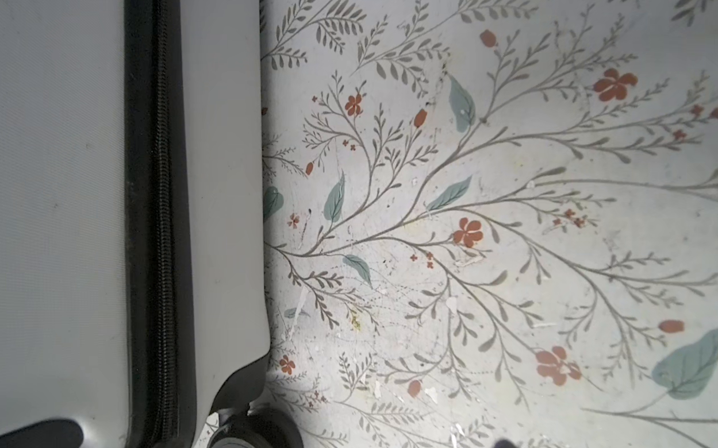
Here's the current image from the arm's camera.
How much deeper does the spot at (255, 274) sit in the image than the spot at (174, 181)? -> 6.9 cm
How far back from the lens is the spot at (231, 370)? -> 23.5 cm
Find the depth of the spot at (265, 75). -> 29.3 cm
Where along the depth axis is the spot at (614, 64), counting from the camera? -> 18.6 cm
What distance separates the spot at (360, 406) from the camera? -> 25.3 cm
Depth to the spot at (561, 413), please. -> 19.5 cm
